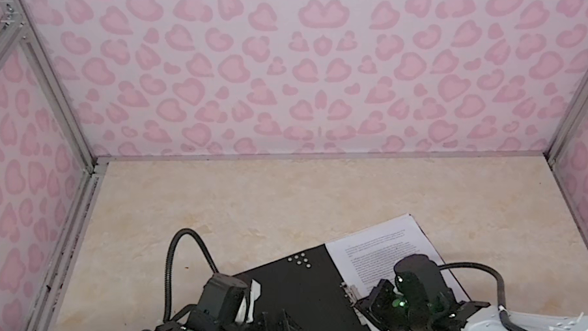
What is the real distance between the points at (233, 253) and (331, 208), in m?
0.25
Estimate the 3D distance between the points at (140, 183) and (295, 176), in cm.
37.8
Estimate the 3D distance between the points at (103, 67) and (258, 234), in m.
0.50
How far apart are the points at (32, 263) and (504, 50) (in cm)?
111.3
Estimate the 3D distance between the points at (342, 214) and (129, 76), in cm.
57.1
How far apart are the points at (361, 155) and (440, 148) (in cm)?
21.0
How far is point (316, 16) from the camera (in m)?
0.99
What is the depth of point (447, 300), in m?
0.73
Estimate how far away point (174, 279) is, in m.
0.72
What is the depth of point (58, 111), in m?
1.12
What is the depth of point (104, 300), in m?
0.99
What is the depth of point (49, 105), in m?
1.10
